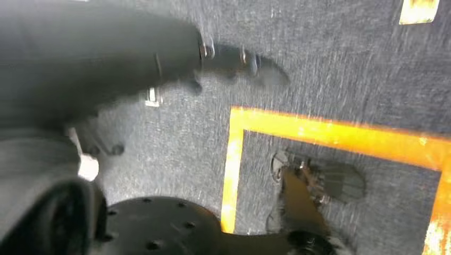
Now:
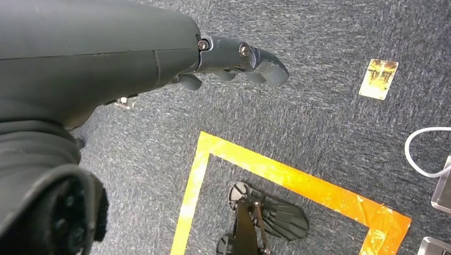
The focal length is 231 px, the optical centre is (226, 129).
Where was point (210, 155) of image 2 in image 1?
[245, 131]
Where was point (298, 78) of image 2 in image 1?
[325, 28]
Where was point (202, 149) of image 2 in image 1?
[235, 127]
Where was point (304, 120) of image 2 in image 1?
[339, 70]
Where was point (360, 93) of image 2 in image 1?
[400, 22]
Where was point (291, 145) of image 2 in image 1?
[329, 100]
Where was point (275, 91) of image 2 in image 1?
[302, 48]
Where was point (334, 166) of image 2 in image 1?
[384, 110]
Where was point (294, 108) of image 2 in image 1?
[326, 60]
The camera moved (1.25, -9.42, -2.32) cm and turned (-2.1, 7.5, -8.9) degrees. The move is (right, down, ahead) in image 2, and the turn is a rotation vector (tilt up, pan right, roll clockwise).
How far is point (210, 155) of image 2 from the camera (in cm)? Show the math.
Match in image 1: (245, 131)
Lens distortion: small
With the camera's turn undone = (245, 131) rotated by (2.1, -7.5, 8.9) degrees = (215, 123)
Shift in y = 123 − 155 = -32 px
Pixels from centre = 123 − 129 = -6 px
Depth = (focal length × move down − pixels from centre × move ahead) ÷ shift = (231 × (-9.42) − (-6) × (-2.32)) ÷ (-32) = (-2176.02 − 13.92) ÷ (-32) = -2189.94 ÷ (-32) = 68.4 cm
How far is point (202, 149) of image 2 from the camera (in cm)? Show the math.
Match in image 1: (235, 127)
Lens distortion: small
With the camera's turn undone = (235, 127) rotated by (2.1, -7.5, 8.9) degrees = (206, 118)
Shift in y = 118 − 149 = -31 px
Pixels from centre = 118 − 129 = -11 px
Depth = (focal length × move down − pixels from centre × move ahead) ÷ shift = (231 × (-9.42) − (-11) × (-2.32)) ÷ (-31) = (-2176.02 − 25.52) ÷ (-31) = -2201.54 ÷ (-31) = 71.0 cm
